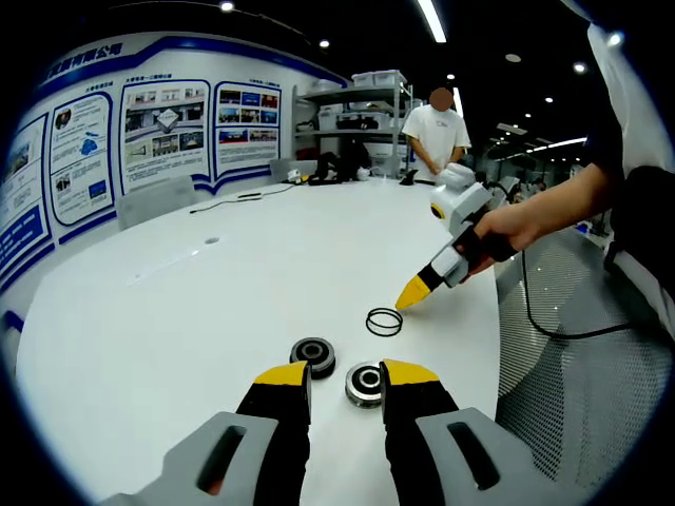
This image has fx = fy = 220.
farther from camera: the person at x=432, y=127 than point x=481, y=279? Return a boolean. True
